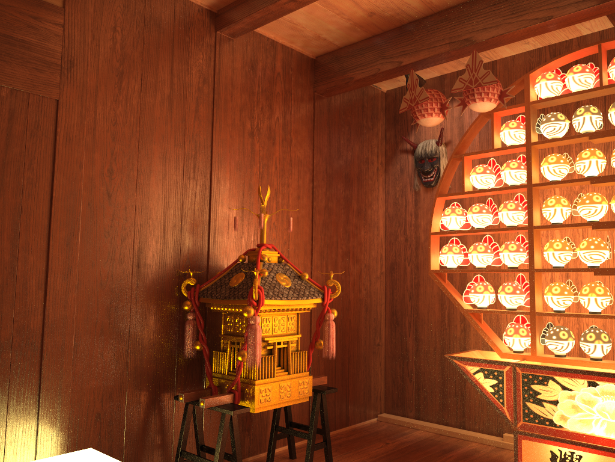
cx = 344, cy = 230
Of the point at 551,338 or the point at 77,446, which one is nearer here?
the point at 77,446

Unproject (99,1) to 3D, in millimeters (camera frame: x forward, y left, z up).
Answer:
(2502, 1153, 1080)

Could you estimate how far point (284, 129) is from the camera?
3.37 meters

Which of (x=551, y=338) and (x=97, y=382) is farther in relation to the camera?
(x=551, y=338)

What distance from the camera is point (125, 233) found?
8.31ft

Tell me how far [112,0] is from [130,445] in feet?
6.93

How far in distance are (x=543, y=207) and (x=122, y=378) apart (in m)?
2.22

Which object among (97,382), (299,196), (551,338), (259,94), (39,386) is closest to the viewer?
(39,386)

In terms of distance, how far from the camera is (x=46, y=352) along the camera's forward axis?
2231 mm

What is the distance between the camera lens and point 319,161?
3.59 m

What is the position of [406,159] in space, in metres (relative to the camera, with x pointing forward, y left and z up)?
(4.06, -0.48, 0.55)

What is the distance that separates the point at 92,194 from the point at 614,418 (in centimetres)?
253

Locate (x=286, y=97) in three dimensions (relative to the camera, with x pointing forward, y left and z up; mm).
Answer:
(3402, 371, 853)

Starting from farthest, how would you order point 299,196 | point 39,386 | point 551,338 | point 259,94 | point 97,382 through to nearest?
point 299,196
point 259,94
point 551,338
point 97,382
point 39,386

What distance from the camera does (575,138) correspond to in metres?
2.64

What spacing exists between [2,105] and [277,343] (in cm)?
158

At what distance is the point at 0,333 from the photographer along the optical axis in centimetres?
211

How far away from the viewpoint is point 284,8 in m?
2.74

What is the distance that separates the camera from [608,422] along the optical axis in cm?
233

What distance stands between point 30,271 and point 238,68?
1.59 metres

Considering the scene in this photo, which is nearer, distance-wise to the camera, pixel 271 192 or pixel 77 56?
pixel 77 56

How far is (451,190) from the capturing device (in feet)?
12.4

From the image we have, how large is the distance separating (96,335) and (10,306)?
383 mm
